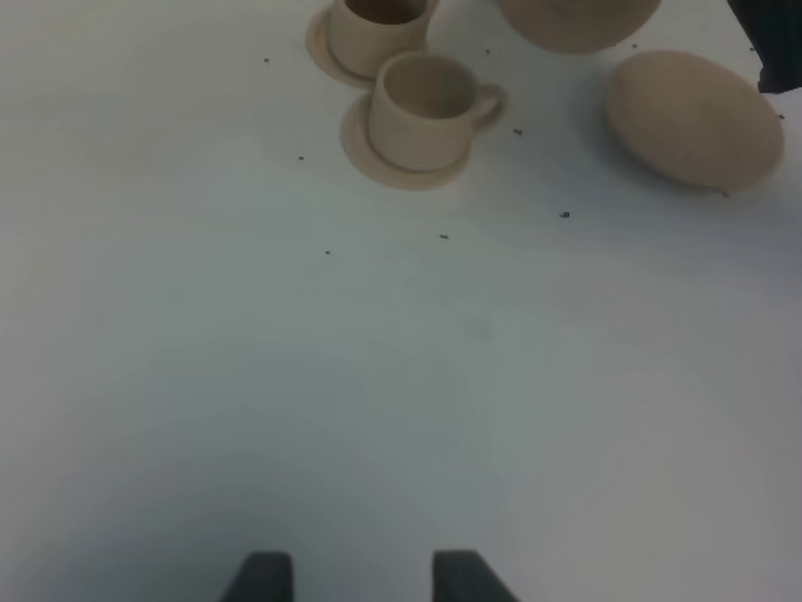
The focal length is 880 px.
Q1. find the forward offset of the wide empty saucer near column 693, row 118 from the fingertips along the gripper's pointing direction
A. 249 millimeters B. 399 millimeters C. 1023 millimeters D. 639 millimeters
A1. B.

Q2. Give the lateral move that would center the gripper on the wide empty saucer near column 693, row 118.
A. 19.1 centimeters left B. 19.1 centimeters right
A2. B.

